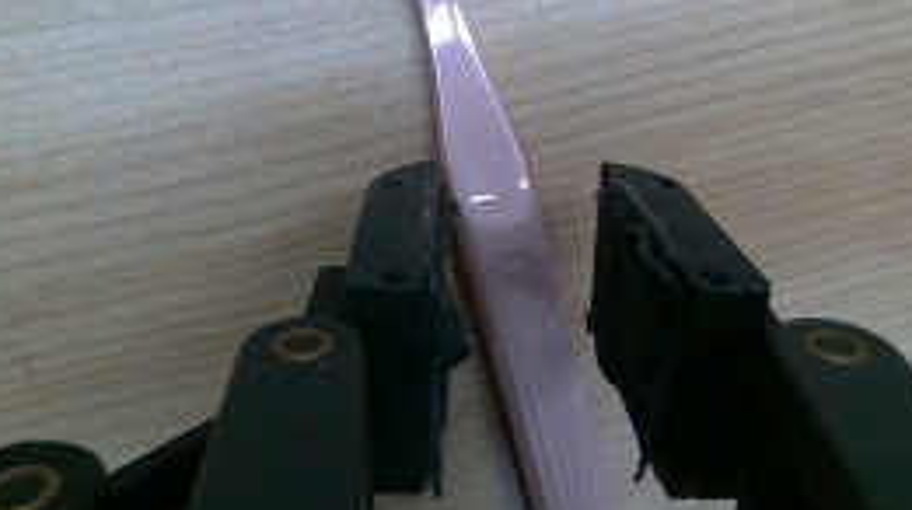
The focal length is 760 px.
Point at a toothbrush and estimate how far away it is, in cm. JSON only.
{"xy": [501, 232], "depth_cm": 11.3}
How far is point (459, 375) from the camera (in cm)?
11.8
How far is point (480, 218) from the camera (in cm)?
11.4
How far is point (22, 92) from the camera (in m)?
0.107
